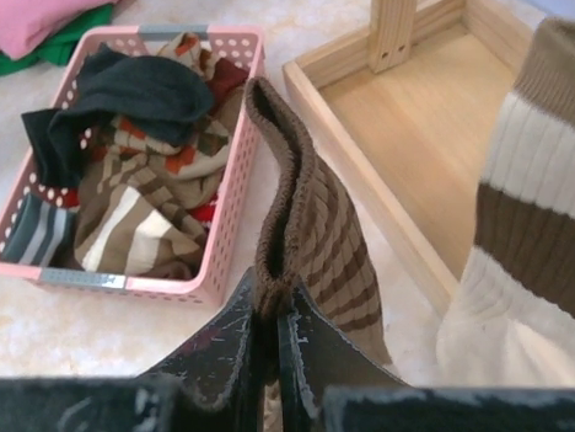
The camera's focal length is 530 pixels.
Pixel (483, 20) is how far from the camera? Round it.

58 centimetres

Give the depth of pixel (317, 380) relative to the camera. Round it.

7 centimetres

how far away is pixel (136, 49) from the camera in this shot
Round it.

59 centimetres

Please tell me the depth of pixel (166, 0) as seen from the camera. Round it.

72 centimetres

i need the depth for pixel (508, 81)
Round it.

57 centimetres

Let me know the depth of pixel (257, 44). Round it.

54 centimetres

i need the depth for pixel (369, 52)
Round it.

58 centimetres

